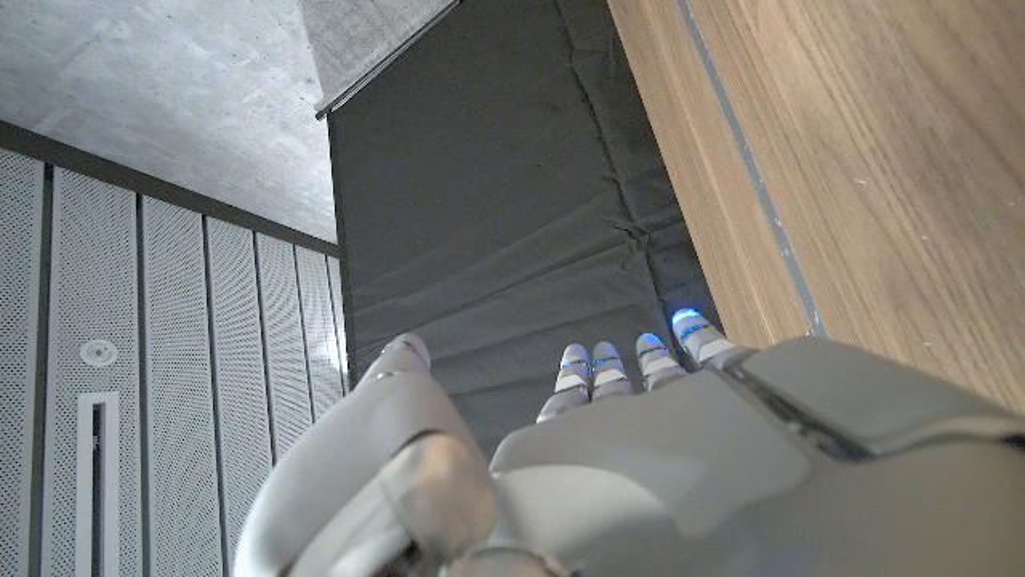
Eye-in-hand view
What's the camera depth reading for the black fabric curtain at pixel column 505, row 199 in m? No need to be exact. 0.80 m.
